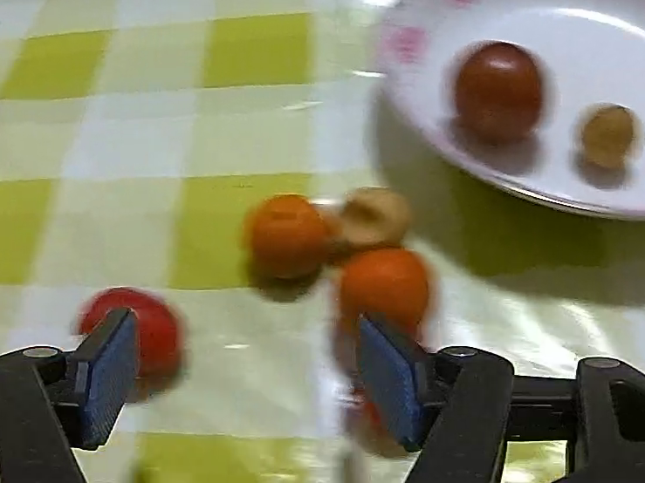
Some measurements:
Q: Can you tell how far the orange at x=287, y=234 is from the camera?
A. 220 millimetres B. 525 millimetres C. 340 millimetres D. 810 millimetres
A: A.
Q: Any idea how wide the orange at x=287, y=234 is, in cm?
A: 3.1 centimetres
